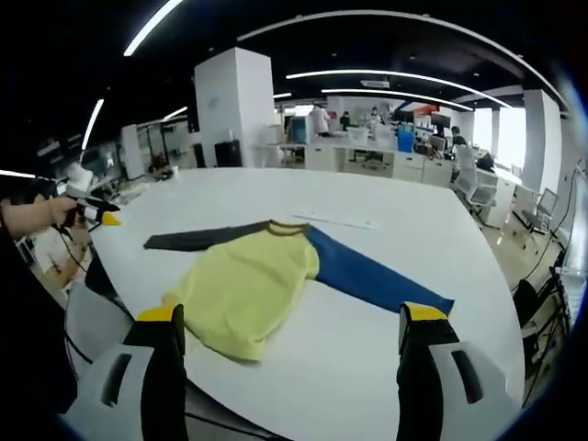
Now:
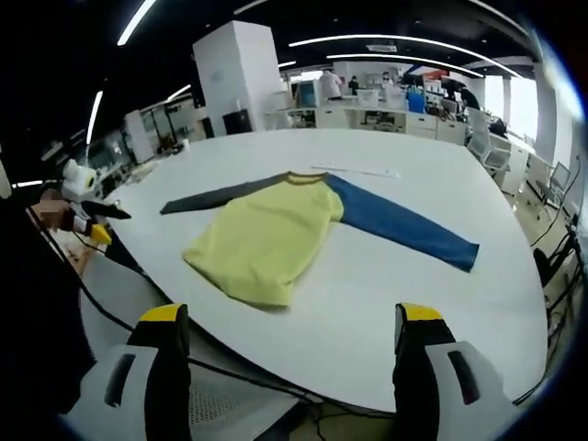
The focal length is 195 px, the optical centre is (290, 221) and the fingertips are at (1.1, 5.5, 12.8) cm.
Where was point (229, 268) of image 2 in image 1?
[205, 319]
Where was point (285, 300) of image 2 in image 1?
[256, 356]
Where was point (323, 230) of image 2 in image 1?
[298, 288]
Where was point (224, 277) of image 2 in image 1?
[201, 326]
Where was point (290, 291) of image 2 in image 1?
[262, 347]
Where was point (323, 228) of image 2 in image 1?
[298, 286]
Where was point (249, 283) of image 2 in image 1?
[224, 336]
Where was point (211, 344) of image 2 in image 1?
[188, 385]
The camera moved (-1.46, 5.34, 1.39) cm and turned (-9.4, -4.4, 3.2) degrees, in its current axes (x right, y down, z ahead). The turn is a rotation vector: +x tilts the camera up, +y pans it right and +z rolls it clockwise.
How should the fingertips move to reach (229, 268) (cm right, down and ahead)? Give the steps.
Same point in image 1: (205, 319)
Lens distortion: too large to triangulate
Depth by eye ≈ 34.0 cm
Right of the camera ≈ -11.3 cm
Down from the camera ≈ 8.7 cm
From the fingertips = (right, down, depth) - fingertips = (-11.3, 8.7, 34.0) - (1.1, 5.5, 12.8) = (-12.4, 3.2, 21.2) cm
Would the fingertips close on that exact spot? no
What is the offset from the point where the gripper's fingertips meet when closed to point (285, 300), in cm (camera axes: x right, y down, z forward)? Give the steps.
Same point in image 1: (256, 356)
Lens distortion: too large to triangulate
Depth by eye ≈ 27.1 cm
Right of the camera ≈ -0.8 cm
Down from the camera ≈ 11.7 cm
From the fingertips = (right, down, depth) - fingertips = (-0.8, 11.7, 27.1) - (1.1, 5.5, 12.8) = (-1.9, 6.2, 14.3) cm
Would the fingertips close on that exact spot? no
